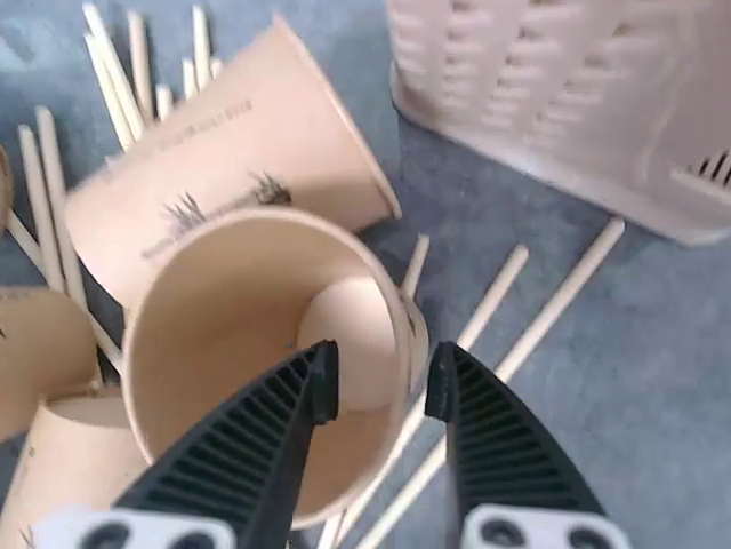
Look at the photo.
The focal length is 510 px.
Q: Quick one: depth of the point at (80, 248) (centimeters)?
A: 15.2 centimeters.
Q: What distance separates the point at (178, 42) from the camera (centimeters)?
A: 21.7 centimeters.
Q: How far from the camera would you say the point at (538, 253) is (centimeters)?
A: 20.3 centimeters.
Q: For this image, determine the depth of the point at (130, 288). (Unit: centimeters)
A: 15.1 centimeters.
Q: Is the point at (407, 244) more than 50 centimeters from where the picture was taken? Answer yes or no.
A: No.
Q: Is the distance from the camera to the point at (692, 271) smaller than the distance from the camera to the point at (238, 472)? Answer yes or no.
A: No.
